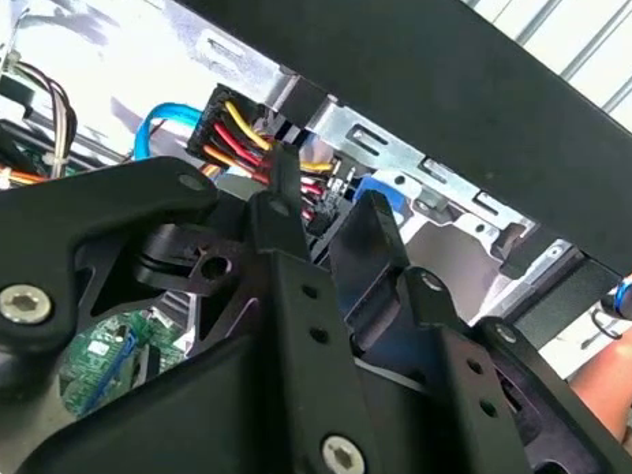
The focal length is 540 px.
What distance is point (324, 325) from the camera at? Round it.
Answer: 3in
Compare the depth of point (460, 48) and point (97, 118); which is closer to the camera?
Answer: Point (460, 48)
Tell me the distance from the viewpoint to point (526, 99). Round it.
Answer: 6in
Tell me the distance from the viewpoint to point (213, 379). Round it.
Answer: 3in
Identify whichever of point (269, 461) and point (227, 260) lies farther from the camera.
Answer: Point (227, 260)
